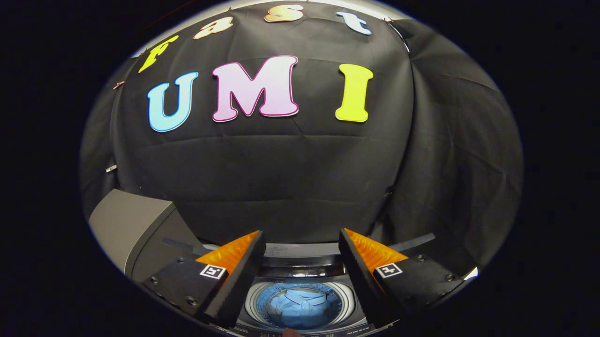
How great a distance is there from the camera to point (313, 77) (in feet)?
1.637

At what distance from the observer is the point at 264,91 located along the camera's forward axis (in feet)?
1.639

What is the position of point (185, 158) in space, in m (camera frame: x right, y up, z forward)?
(-0.553, 0.089, 0.570)

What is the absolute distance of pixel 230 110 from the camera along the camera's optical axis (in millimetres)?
518

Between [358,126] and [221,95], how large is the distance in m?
0.597

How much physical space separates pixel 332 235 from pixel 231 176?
0.671 m

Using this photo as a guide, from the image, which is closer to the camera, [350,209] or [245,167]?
[245,167]

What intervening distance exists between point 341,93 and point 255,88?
1.146ft

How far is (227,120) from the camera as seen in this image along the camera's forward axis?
531 millimetres

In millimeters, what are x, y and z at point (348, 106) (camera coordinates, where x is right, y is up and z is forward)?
(189, 326, 556)

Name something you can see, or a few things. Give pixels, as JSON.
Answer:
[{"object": "small top-loading washing machine", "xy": [300, 255]}, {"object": "thin dark bar", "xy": [412, 242]}, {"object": "grey lid", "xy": [126, 224]}, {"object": "light blue garment", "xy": [300, 306]}]

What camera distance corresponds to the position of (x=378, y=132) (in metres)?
0.611

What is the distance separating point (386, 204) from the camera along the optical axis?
0.794 metres

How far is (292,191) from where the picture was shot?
2.254 ft

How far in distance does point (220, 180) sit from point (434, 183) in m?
0.978

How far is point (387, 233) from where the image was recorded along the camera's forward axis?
2.512 ft
